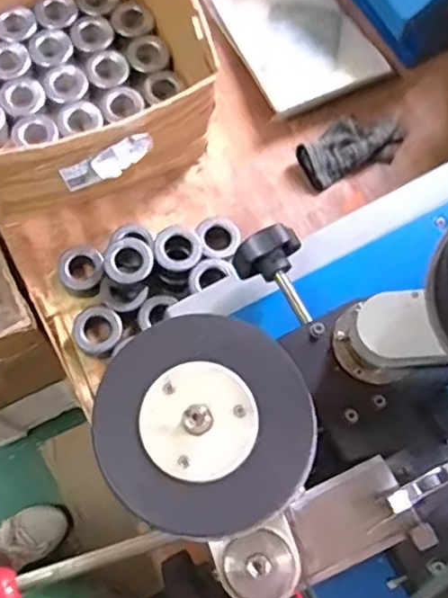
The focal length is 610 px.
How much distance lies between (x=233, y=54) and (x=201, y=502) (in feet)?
2.456

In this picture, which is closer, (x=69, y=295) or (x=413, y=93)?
(x=69, y=295)

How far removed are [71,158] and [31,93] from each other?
0.687 ft

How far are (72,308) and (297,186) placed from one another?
0.357 metres

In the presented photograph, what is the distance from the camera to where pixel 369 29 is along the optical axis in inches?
39.95

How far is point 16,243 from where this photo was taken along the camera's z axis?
81.0 centimetres

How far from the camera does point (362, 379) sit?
0.519 metres

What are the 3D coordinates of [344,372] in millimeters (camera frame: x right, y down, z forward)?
(101, 63, 522)

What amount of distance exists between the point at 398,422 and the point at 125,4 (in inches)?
28.35

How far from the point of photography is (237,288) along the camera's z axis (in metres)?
0.614

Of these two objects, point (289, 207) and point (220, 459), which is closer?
point (220, 459)

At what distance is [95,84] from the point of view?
864mm

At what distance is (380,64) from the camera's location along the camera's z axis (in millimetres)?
898

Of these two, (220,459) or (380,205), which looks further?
(380,205)

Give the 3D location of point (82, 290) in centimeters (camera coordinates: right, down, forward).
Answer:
(-18.9, -1.0, 79.8)

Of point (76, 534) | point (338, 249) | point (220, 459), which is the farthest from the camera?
point (76, 534)

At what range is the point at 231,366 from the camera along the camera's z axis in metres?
0.371

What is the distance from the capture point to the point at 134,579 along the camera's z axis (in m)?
1.219

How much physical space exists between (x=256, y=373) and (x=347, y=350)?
0.172 meters

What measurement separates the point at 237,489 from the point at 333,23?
31.36 inches

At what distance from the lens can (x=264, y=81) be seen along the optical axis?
0.893 m

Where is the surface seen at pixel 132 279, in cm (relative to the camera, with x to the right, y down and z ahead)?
(-11.4, -2.4, 75.0)

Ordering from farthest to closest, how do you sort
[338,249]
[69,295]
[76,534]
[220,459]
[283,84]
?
[76,534] > [283,84] > [69,295] > [338,249] > [220,459]
